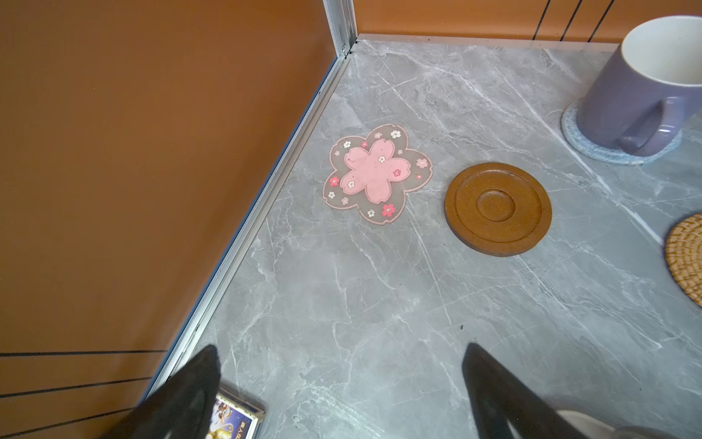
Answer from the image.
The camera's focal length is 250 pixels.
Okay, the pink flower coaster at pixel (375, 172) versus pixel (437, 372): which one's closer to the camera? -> pixel (437, 372)
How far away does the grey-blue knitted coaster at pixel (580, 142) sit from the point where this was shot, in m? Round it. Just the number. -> 0.31
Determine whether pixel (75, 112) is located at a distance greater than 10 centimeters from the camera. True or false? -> true
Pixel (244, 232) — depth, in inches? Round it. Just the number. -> 16
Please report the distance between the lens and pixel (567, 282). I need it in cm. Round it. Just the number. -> 26
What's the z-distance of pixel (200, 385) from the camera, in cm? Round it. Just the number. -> 8
